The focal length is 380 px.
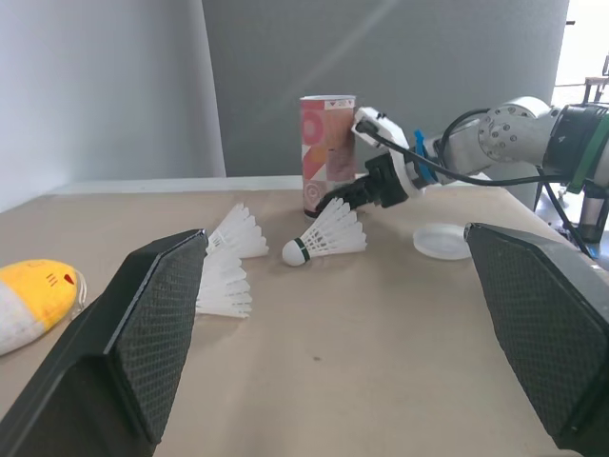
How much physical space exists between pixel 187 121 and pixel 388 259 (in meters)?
0.83

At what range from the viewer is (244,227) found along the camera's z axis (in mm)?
377

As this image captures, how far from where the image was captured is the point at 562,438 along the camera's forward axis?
0.06m

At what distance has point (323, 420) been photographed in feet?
0.69

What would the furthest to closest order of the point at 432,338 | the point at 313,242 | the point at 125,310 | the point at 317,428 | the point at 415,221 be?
1. the point at 415,221
2. the point at 313,242
3. the point at 432,338
4. the point at 317,428
5. the point at 125,310

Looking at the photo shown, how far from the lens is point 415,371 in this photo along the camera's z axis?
0.24m

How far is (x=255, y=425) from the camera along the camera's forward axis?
0.694ft

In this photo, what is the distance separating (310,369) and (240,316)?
0.07 meters

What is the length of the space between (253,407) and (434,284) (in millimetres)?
196

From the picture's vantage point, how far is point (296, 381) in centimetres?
24.0

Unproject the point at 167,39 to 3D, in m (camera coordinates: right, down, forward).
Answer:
(-0.351, -0.477, 0.945)

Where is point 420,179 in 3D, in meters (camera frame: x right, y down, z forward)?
(0.122, -0.051, 0.401)

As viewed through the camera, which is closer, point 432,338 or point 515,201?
point 432,338

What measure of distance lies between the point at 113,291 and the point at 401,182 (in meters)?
0.37

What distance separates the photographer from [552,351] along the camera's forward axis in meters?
0.07

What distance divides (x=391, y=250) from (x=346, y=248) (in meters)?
0.06

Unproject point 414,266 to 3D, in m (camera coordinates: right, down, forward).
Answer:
(0.109, 0.039, 0.378)

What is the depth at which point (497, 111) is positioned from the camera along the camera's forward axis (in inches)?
13.91

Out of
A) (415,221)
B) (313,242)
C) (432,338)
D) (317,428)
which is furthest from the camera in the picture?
(415,221)

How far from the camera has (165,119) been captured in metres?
0.94

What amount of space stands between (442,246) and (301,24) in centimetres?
71.2

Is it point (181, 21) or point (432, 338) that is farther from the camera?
point (181, 21)

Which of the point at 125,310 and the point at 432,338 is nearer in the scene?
the point at 125,310
